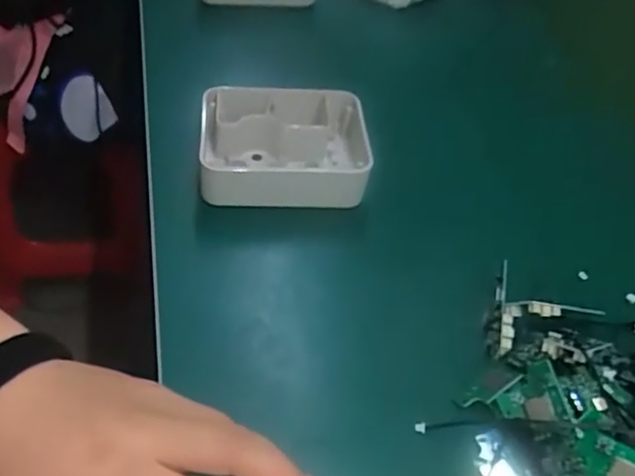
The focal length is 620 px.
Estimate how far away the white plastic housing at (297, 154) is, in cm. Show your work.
Endpoints: (199, 146), (371, 147)
Physical size ≈ 13.6 cm
Size in pixels = √((371 - 199)² + (147 - 146)²) = 172 px
Distance = focal length · physical size / size in pixels = 620 · 13.6 / 172 = 49.0 cm
